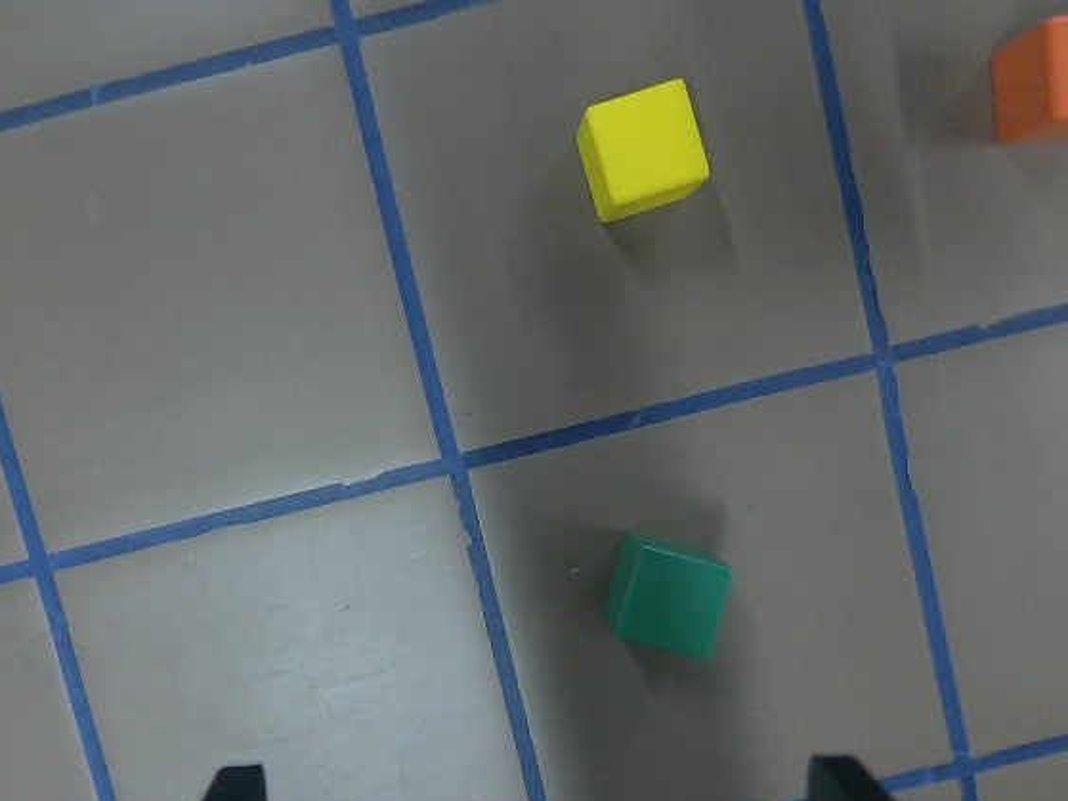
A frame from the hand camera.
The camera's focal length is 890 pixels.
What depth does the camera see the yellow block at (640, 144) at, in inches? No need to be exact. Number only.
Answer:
17
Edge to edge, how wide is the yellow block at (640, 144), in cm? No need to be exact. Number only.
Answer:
6
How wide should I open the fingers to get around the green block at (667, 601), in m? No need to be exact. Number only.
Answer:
0.06
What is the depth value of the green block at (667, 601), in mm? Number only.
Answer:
446
